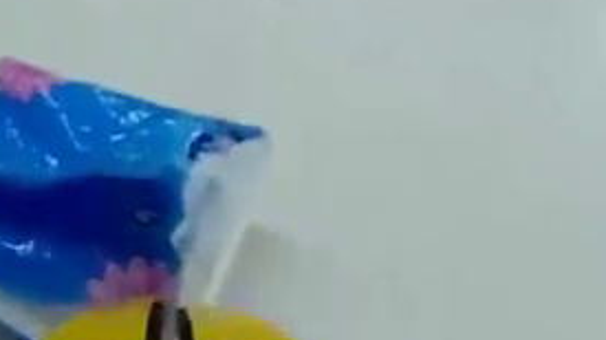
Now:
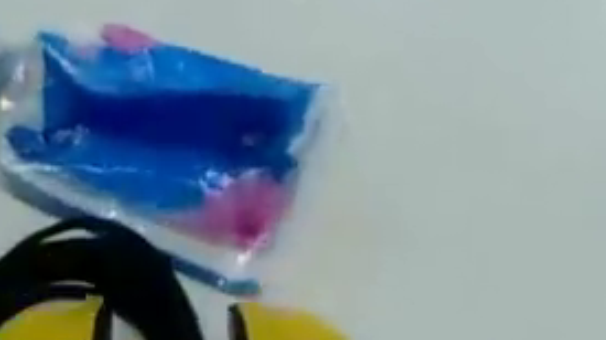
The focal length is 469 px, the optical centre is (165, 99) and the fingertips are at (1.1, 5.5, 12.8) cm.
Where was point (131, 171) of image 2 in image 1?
[19, 246]
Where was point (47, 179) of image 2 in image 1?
out of view
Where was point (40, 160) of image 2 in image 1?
out of view
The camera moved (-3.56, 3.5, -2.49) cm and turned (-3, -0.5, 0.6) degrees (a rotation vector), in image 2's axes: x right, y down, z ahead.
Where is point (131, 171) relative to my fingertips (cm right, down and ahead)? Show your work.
In image 1: (19, 246)
Lens distortion: too large to triangulate
Estimated depth ≈ 18.6 cm
Right of the camera = (x − centre x) × depth / focal length = (131 − 165) × 18.6 / 469 = -1.3 cm
Down from the camera = (y − centre y) × depth / focal length = (171 − 99) × 18.6 / 469 = 2.9 cm
From the fingertips = (right, down, depth) − fingertips = (-1.3, 2.9, 18.6) − (1.1, 5.5, 12.8) = (-2.4, -2.6, 5.8) cm
Is that point where the fingertips would close? no
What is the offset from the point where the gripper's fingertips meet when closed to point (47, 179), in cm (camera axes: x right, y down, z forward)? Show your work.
In image 1: out of view, so can't triangulate
Estimated depth ≈ 19.4 cm
Right of the camera ≈ -5.1 cm
Down from the camera ≈ 3.5 cm
From the fingertips = (right, down, depth) − fingertips = (-5.1, 3.5, 19.4) − (1.1, 5.5, 12.8) = (-6.2, -2.0, 6.6) cm
Is that point where the fingertips would close? no
